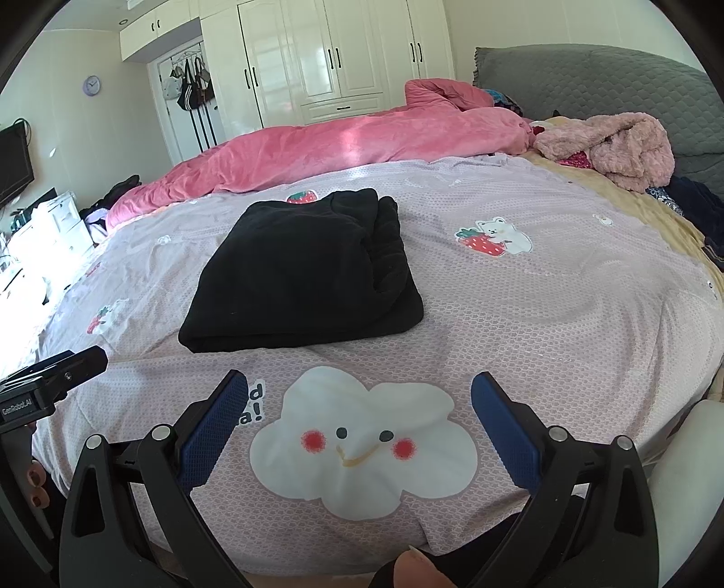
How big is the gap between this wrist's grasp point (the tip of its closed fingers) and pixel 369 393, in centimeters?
5.0

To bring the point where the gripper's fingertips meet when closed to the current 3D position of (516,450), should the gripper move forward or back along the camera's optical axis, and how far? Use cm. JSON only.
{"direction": "back", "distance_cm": 6.4}

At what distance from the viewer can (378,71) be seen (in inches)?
79.67

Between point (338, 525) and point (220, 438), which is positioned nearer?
point (220, 438)

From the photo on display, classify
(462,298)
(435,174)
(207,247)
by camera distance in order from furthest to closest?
(435,174) → (207,247) → (462,298)

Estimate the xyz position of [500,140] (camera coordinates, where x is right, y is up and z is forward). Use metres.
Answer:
(0.370, 0.411, 0.574)

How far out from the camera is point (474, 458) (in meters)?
0.132

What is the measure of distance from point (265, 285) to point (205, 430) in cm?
15.8

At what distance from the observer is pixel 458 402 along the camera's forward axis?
0.153 m

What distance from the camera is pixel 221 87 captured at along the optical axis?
1860 millimetres

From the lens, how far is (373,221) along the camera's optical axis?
0.274 metres

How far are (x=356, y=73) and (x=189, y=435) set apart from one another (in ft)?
9.624

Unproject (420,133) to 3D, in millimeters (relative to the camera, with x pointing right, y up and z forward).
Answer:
(136, 370, 537)

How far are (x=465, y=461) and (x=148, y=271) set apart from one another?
1.753 feet

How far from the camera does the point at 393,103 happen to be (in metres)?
2.261

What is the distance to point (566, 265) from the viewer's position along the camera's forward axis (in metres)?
0.243

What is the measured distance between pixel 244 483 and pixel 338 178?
0.535 m

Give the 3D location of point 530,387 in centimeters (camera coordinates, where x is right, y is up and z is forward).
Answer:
(11.0, -5.8, 14.9)

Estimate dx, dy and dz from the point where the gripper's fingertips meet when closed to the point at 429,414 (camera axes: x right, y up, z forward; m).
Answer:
(0.041, -0.034, 0.024)

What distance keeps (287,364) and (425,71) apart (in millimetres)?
3036

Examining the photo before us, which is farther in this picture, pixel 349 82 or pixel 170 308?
pixel 349 82

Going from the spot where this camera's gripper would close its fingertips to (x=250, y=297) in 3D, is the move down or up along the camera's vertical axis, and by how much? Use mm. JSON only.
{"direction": "up", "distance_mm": 36}

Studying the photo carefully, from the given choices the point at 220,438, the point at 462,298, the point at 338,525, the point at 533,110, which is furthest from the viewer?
the point at 533,110

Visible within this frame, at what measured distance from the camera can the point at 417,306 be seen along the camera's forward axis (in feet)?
0.690

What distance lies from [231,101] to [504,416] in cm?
301.5

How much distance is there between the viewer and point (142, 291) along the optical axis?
349 mm

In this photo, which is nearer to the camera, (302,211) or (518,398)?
(518,398)
